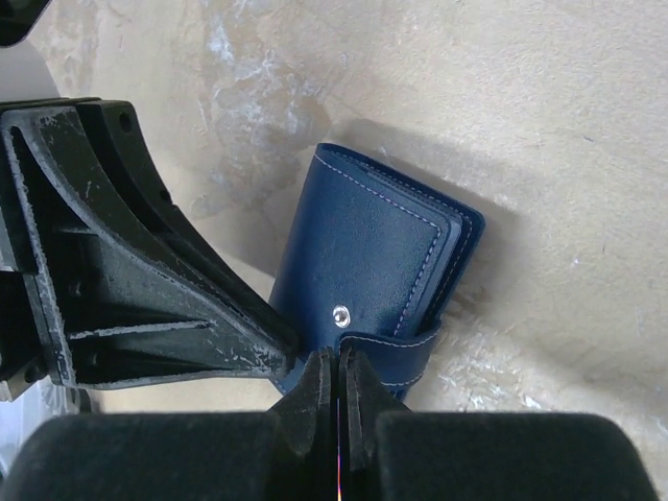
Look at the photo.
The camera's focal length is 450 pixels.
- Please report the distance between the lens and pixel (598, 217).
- about 5in
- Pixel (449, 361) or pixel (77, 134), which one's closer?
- pixel (77, 134)
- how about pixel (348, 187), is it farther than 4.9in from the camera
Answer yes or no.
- yes
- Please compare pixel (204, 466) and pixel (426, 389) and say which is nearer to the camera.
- pixel (204, 466)
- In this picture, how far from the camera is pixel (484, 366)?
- about 7in
